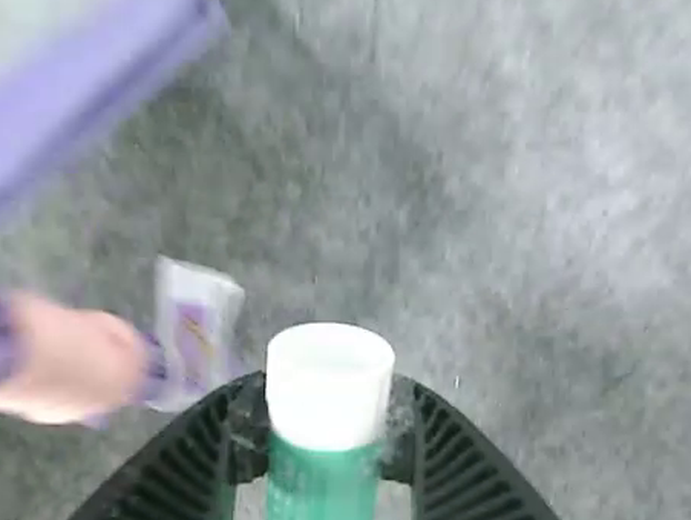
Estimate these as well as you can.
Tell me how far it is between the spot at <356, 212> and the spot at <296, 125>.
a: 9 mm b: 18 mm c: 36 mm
c
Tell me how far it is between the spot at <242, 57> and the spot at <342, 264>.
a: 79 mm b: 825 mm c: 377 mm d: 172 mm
a
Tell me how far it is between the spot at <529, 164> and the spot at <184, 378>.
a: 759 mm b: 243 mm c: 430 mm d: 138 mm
d
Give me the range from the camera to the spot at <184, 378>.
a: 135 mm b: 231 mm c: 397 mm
b
